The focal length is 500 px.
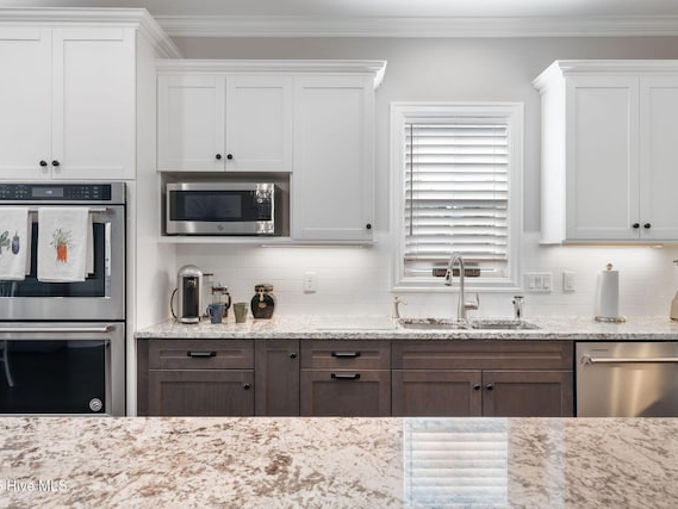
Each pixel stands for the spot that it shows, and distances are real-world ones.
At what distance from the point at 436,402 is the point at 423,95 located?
1.89 meters

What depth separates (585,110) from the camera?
2.85 m

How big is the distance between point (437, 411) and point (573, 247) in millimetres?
1445

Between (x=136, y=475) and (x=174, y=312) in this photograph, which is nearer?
(x=136, y=475)

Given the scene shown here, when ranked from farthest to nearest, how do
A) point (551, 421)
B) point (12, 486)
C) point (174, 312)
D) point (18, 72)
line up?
point (174, 312), point (18, 72), point (551, 421), point (12, 486)

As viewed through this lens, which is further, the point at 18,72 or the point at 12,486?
the point at 18,72

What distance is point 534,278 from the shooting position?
322 centimetres

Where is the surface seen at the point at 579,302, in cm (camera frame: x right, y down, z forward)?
(154, 30, 322)

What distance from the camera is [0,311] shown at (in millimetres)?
2541

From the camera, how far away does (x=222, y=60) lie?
9.51 ft

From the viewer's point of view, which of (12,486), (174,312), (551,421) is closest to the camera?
(12,486)

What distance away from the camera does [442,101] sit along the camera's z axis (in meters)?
3.21

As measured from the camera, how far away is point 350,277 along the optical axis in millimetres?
3252

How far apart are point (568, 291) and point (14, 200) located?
10.5ft

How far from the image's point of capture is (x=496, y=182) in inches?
128

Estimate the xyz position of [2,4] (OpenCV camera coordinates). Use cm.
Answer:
(-198, -147, 297)

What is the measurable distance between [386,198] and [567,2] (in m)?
1.54

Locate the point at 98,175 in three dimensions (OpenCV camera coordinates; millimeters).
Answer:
(-1230, -402, 2584)

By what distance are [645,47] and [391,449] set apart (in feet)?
11.1

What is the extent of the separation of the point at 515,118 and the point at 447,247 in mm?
923

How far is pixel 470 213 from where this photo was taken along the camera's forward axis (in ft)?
10.7

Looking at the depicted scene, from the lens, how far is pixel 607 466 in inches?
35.9
